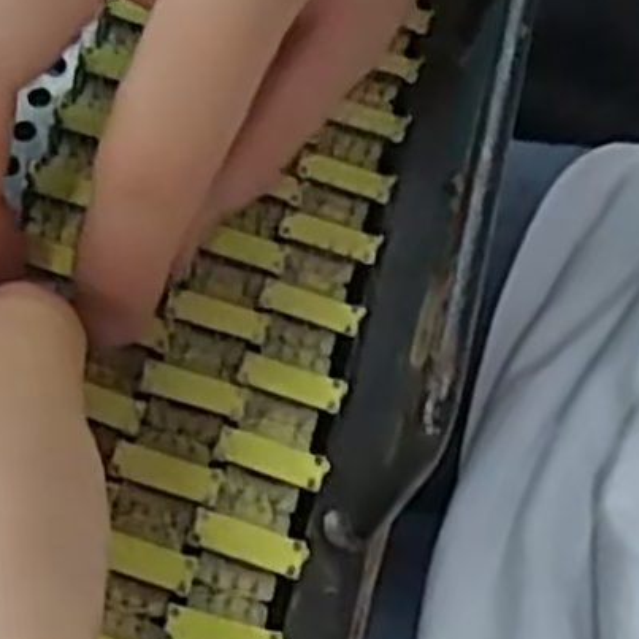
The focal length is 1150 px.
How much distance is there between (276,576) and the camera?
7.87 inches

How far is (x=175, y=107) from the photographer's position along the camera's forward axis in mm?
171

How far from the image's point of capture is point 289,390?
21.6cm

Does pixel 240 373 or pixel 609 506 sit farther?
pixel 609 506

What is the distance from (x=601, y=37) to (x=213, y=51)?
1.907 feet

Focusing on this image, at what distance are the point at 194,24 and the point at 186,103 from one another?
0.039 feet

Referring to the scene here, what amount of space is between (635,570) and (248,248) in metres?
0.158

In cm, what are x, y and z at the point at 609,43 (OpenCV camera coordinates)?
(17.2, -16.6, 70.6)

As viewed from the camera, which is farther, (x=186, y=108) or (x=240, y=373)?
(x=240, y=373)

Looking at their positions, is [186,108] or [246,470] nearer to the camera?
[186,108]

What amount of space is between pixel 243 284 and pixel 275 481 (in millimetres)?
40

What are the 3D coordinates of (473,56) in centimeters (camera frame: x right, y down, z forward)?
(3.5, -6.1, 27.0)

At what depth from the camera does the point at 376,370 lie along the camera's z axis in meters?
0.230

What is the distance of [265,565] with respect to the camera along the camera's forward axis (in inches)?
7.87

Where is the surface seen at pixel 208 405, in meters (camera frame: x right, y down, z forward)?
(-0.020, 0.016, 0.210)

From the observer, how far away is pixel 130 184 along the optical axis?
17.3 cm

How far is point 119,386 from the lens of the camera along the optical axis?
0.685 ft

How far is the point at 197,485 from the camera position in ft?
0.665

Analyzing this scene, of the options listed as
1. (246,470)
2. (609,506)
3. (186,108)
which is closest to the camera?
(186,108)

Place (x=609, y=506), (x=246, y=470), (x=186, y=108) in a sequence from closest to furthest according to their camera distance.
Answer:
1. (x=186, y=108)
2. (x=246, y=470)
3. (x=609, y=506)

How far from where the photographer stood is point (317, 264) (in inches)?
9.14

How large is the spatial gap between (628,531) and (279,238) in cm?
15.4
